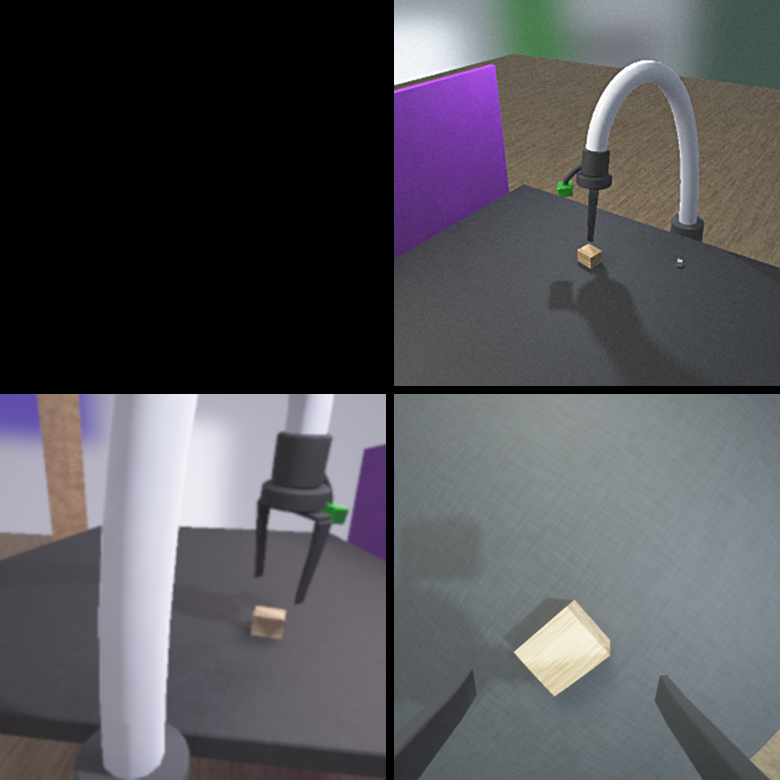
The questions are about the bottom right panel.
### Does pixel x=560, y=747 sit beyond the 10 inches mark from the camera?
No.

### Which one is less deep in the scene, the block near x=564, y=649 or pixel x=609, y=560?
block near x=564, y=649

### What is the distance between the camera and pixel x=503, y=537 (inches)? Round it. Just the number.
7

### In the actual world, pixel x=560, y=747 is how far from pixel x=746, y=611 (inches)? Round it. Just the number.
8

